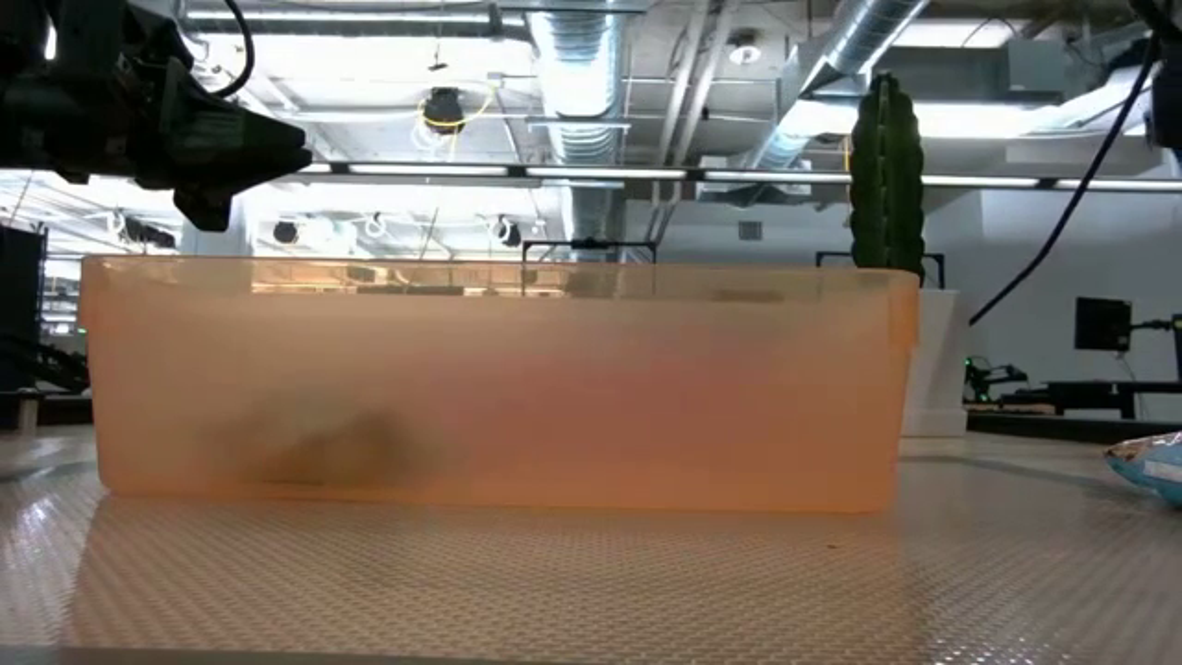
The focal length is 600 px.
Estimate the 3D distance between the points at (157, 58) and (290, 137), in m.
0.10
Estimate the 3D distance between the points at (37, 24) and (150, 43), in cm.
6.4
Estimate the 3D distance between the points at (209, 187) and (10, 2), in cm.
14.3
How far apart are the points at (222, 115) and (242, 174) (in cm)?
4.4
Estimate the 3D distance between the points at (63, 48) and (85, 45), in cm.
1.0
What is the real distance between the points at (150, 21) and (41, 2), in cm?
6.8
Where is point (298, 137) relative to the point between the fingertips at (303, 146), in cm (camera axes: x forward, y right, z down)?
-1.4, 0.3, -0.2
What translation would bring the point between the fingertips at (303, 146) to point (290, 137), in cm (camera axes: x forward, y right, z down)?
-1.7, -0.1, -0.1
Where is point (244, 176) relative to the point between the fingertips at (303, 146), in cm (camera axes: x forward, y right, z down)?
0.0, -4.0, 2.0
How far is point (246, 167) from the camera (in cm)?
41.5
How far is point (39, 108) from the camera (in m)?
0.35
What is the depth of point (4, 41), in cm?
36.7
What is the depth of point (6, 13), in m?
0.36
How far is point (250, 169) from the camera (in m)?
0.41
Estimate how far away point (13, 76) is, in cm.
35.8
